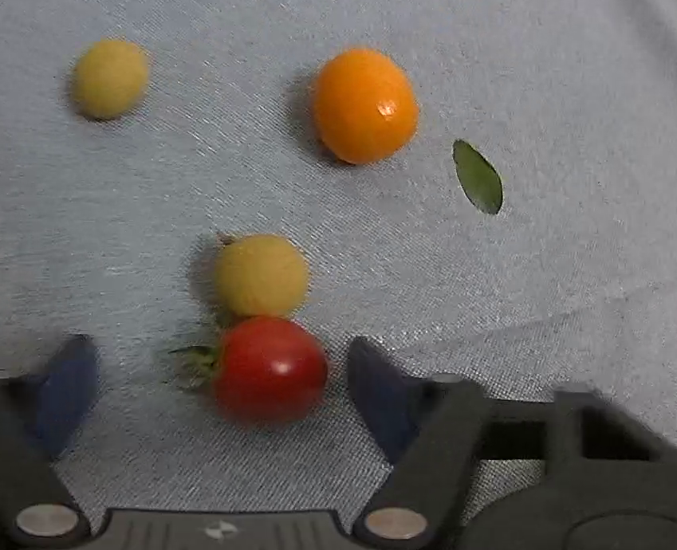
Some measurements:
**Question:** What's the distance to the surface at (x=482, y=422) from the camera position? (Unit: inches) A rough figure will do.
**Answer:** Measured from the camera, the surface at (x=482, y=422) is 4 in away.

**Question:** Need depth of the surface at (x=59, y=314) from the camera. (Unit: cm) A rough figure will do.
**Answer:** Relative to the camera, the surface at (x=59, y=314) sits at a depth of 16 cm.

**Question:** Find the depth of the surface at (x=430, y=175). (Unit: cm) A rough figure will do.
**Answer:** Measured from the camera, the surface at (x=430, y=175) is 21 cm away.

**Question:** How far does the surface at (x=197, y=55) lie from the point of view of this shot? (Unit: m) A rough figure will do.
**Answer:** From the lens, the surface at (x=197, y=55) is about 0.21 m away.

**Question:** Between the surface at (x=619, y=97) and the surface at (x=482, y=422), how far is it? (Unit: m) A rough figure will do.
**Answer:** The distance from the surface at (x=482, y=422) to the surface at (x=619, y=97) is 0.23 m.

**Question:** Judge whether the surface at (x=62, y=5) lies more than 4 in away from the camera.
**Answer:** Yes

